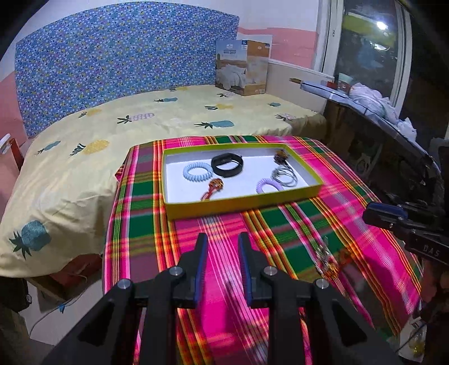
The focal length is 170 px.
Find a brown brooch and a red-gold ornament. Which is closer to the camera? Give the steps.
Brown brooch: pixel (280, 157), depth ≈ 36.1 cm
Red-gold ornament: pixel (213, 187), depth ≈ 27.9 cm
Compare the depths: 27.9 < 36.1
Closer to the camera: red-gold ornament
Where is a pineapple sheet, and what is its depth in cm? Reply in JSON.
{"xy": [112, 134], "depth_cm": 58.6}
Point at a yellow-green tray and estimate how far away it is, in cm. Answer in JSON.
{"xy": [241, 206], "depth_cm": 25.2}
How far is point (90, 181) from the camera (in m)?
0.371
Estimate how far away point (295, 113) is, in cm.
102.3
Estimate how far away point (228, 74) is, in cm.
127.5
